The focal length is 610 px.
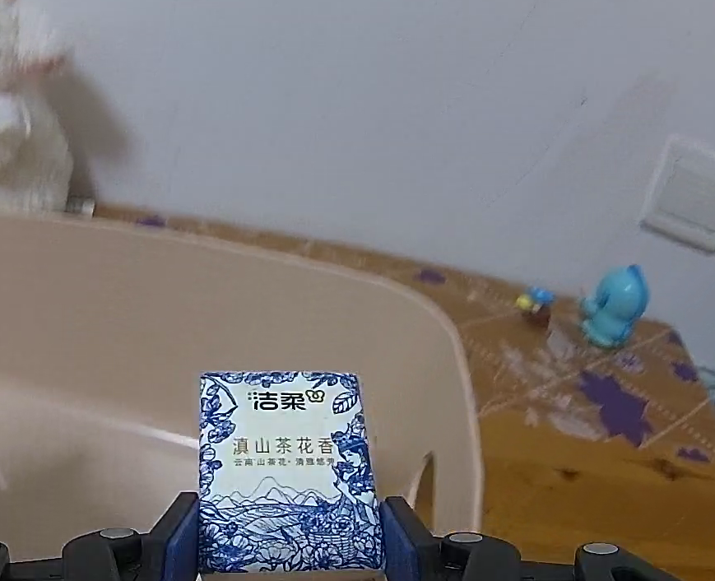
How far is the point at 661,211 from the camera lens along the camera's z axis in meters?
0.509

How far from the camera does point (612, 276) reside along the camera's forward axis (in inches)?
18.85

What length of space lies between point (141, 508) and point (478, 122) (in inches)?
15.27

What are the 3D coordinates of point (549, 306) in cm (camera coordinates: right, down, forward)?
(16.3, 1.1, 50.6)

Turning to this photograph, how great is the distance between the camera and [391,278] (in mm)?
516

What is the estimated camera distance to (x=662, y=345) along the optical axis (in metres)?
0.518

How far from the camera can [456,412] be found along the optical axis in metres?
0.213

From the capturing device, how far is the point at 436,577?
95mm

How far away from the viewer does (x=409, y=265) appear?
541mm

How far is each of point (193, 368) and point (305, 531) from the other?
0.600 ft

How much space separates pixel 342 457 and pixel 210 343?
16.2 cm

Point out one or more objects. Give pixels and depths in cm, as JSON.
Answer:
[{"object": "upright tissue pack", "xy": [286, 469], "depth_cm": 13.6}]

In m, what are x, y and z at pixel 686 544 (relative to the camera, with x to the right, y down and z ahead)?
(0.208, 0.148, 0.318)

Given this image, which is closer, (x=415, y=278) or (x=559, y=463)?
(x=559, y=463)

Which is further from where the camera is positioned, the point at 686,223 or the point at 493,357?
the point at 686,223

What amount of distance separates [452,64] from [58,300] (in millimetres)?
348

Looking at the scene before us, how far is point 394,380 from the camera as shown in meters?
0.272

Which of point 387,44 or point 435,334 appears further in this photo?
point 387,44
